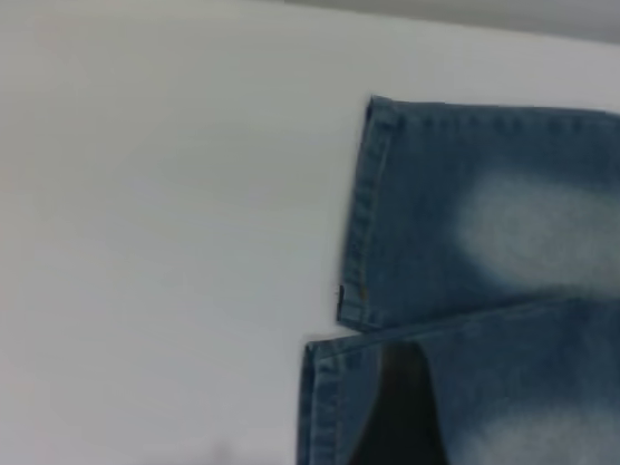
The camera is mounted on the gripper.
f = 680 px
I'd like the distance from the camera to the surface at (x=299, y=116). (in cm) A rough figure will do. around 54 cm
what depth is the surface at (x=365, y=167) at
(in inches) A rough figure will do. around 21 in
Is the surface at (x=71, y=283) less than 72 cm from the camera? yes
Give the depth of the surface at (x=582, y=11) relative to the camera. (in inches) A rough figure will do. around 25 in
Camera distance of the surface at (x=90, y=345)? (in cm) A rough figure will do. around 45 cm
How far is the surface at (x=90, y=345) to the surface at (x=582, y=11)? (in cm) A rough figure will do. around 51 cm
